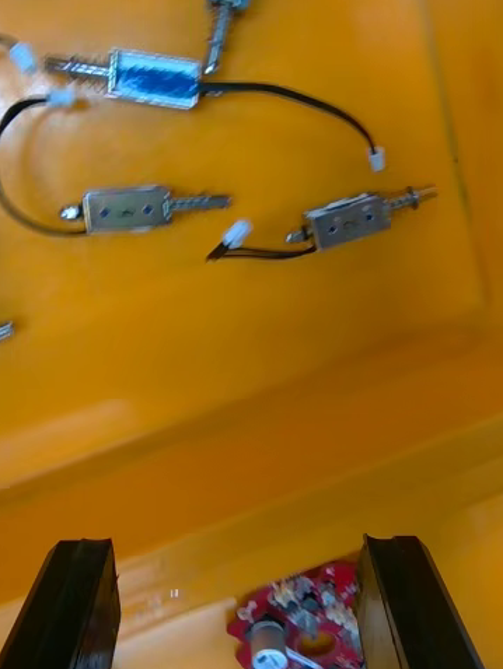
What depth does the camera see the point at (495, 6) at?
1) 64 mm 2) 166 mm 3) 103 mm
2
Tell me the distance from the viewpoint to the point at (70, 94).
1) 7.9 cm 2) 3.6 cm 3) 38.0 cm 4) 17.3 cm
4
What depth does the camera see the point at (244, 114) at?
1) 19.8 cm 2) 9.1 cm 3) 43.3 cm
1
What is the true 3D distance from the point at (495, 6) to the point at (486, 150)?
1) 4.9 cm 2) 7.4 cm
1
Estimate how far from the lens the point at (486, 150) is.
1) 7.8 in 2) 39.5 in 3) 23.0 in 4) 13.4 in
1
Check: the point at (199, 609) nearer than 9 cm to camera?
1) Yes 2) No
2
